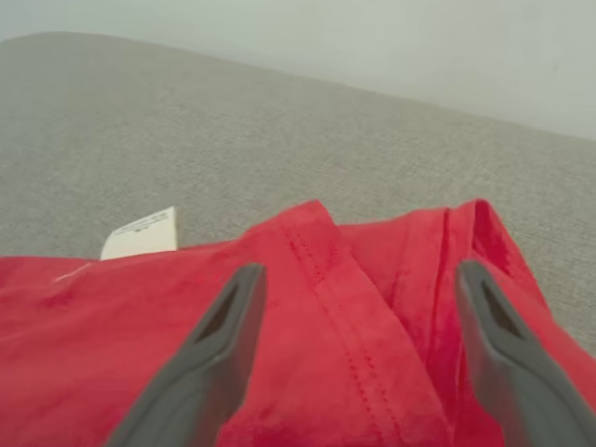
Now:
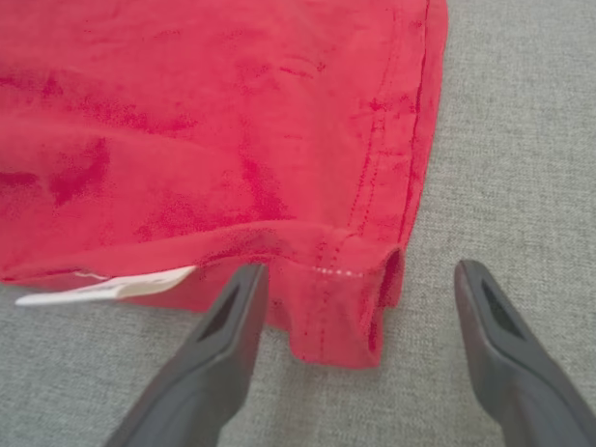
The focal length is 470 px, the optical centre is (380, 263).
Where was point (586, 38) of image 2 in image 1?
out of view
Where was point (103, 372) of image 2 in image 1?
out of view
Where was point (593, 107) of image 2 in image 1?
out of view
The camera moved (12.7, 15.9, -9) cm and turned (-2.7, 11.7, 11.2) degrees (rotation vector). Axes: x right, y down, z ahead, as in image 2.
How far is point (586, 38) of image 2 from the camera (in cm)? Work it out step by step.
Same point in image 1: out of view, so can't triangulate
Estimated depth ≈ 23.3 cm
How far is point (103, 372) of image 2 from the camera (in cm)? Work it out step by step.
Same point in image 1: out of view, so can't triangulate
Estimated depth ≈ 13.9 cm
